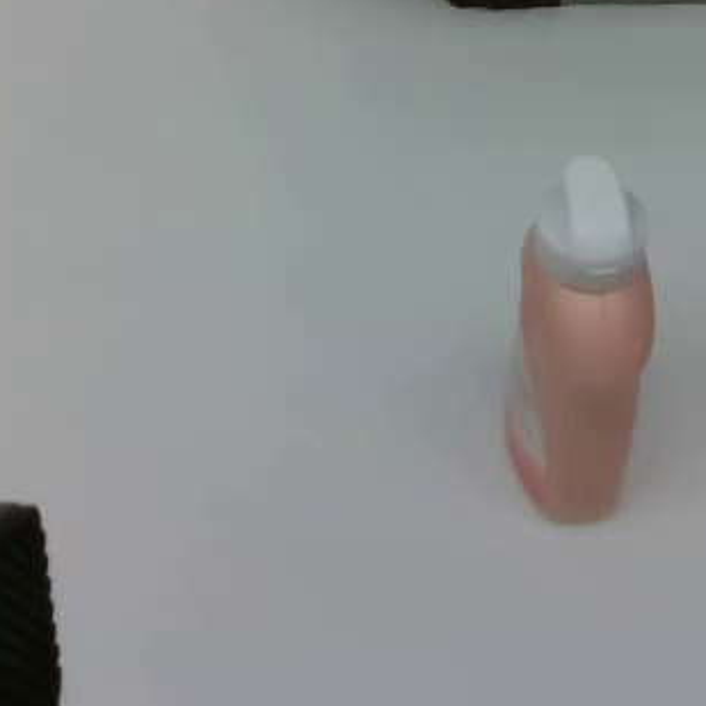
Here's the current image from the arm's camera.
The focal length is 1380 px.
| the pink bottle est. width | 34 millimeters. |
